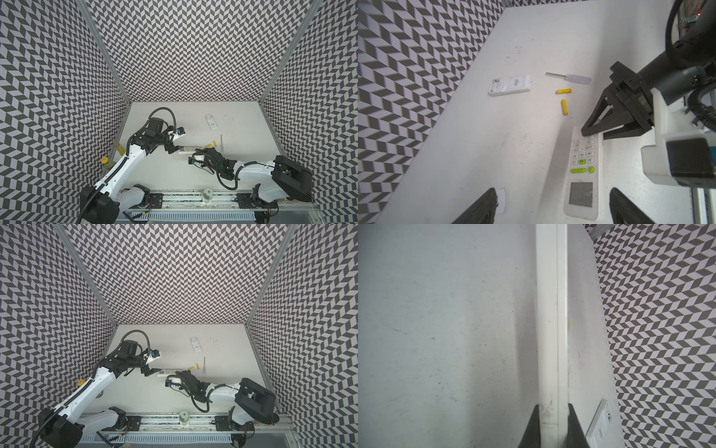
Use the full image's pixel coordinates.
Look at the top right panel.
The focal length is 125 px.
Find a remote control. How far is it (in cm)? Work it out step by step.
Location: (583, 165)
Endpoints: (567, 172), (602, 174)
Span in pixels = √((602 − 567)² + (174 − 172)²) = 35 px
Actual span ≈ 5.3 cm
Distance = focal length × actual span ÷ span in pixels = 125 × 5.3 ÷ 35 = 18.9 cm
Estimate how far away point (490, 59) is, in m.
0.50
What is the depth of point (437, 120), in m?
0.45
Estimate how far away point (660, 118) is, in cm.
12.9
